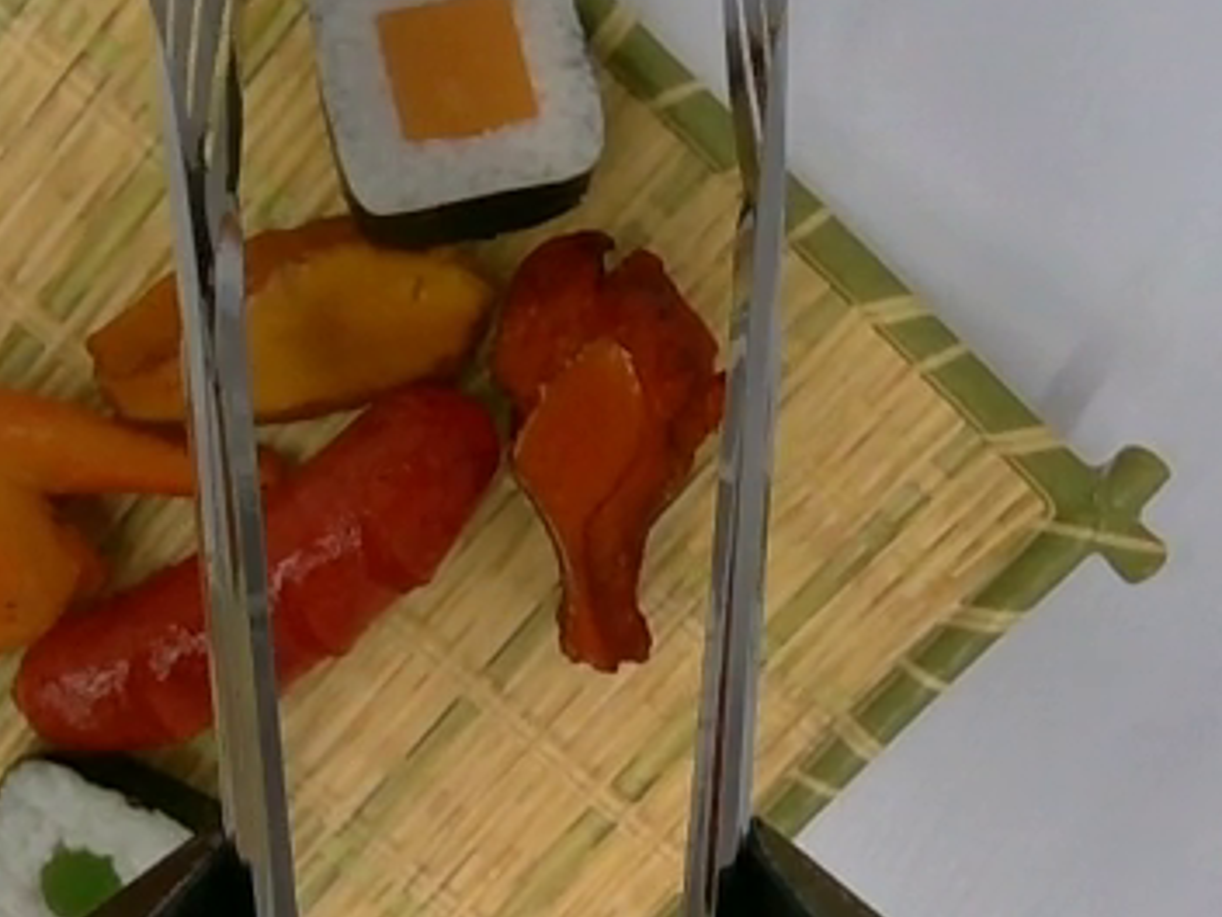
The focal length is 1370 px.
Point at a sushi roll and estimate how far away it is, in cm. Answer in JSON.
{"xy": [459, 88], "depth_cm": 20.3}
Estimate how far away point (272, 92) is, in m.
0.23
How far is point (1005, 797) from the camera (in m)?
0.27
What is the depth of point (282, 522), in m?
0.23
